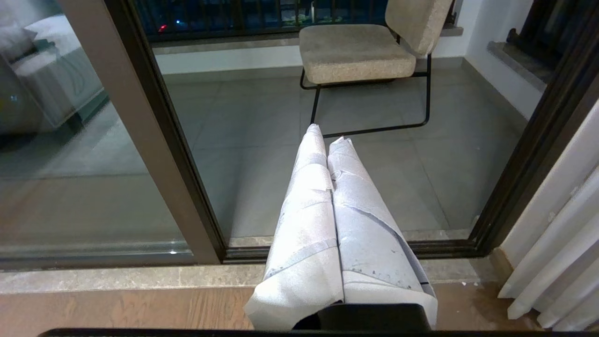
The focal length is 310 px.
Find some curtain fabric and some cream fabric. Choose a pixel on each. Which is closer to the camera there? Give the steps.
Curtain fabric: pixel (552, 284), depth ≈ 80.2 cm
Cream fabric: pixel (350, 53), depth ≈ 152.1 cm
Depths: 80.2 < 152.1
Closer to the camera: curtain fabric
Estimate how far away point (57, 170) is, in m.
1.510
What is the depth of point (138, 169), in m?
1.515
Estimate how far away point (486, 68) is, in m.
1.985
